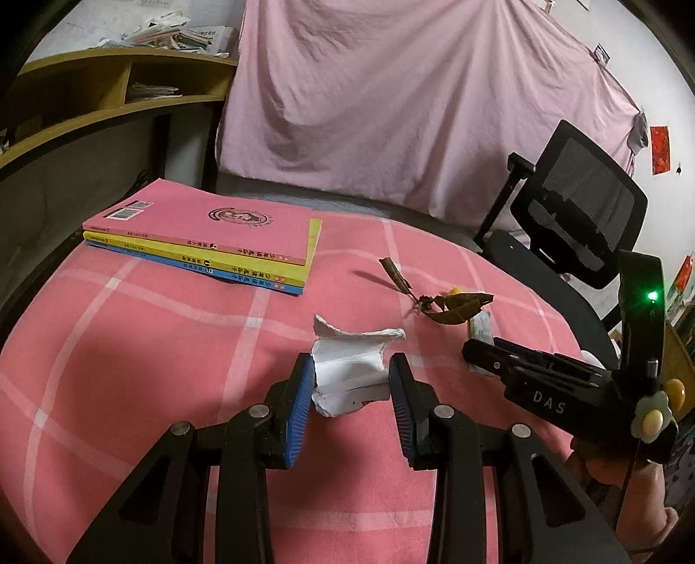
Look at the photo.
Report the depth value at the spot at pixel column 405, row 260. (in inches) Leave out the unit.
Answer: 10.4
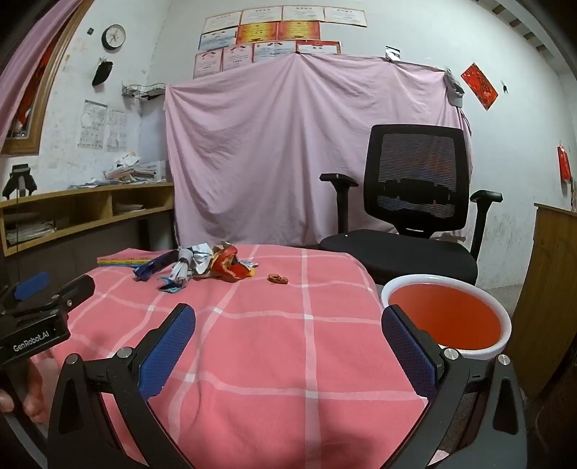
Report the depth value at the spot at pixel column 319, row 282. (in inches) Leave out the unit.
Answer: 13.2
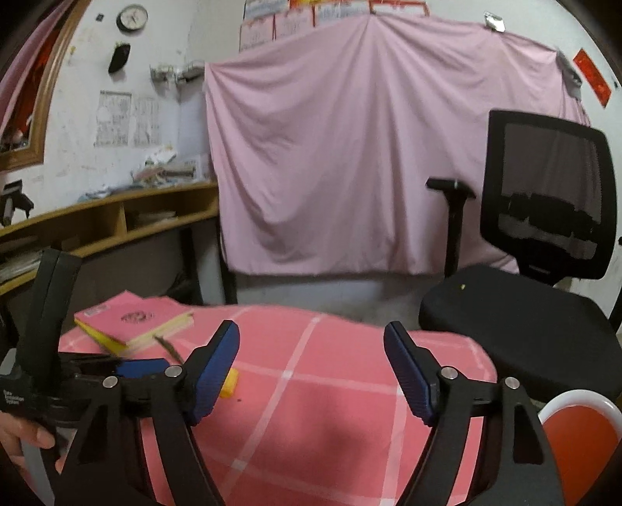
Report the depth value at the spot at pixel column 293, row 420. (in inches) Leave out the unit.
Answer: 6.3
